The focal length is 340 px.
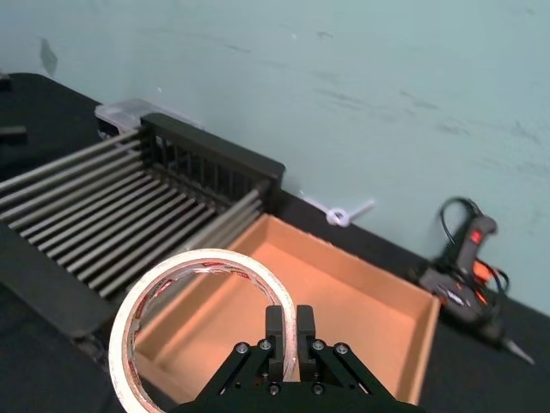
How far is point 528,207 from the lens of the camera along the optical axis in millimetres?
331

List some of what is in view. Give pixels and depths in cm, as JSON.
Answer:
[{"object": "roll", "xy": [199, 330], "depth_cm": 31.0}]

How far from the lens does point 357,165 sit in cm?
41.8

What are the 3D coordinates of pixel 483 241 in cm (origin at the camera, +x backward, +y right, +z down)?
(-33.9, 20.8, 3.0)

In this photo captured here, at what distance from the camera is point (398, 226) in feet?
1.39

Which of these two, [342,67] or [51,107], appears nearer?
[342,67]

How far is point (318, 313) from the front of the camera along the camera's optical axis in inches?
13.46

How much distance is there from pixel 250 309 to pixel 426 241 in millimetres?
230

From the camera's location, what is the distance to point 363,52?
1.161ft

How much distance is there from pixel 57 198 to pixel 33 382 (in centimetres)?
20.4

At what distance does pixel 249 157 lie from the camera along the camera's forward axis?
396 mm

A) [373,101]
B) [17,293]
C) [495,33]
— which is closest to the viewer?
[17,293]

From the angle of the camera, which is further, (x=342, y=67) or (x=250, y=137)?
(x=250, y=137)

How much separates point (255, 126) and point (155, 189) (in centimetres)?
16.5

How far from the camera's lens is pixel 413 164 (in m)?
0.38

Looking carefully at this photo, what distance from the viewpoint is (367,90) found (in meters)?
0.37

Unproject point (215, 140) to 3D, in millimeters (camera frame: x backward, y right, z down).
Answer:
(-418, -76, -88)

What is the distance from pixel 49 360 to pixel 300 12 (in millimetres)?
415
